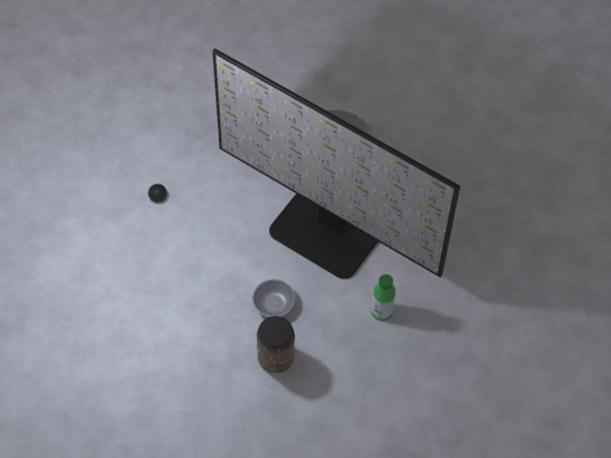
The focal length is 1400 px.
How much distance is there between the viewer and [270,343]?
9.320 ft

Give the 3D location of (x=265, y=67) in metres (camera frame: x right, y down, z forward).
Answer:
(-0.095, -0.387, 3.350)

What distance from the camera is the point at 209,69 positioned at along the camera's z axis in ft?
10.973

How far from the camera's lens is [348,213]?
2987mm

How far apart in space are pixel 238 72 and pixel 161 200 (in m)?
0.443

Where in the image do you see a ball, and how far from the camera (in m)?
(158, 193), 3.120 m

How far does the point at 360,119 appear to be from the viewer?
126.74 inches

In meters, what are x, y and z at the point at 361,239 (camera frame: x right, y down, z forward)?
(0.124, 0.022, 3.101)

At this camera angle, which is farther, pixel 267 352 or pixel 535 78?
pixel 535 78

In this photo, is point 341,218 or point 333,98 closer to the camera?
point 341,218

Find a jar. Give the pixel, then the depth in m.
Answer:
(275, 344), 2.840 m

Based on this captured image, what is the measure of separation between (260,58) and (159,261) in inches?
23.54

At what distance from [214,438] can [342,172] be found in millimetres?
605

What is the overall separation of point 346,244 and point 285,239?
13.3 cm

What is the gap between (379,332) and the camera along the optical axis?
9.831ft

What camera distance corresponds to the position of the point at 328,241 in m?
3.097

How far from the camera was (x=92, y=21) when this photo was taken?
341.3 cm

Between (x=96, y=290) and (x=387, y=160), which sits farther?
(x=96, y=290)

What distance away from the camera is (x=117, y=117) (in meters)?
3.270
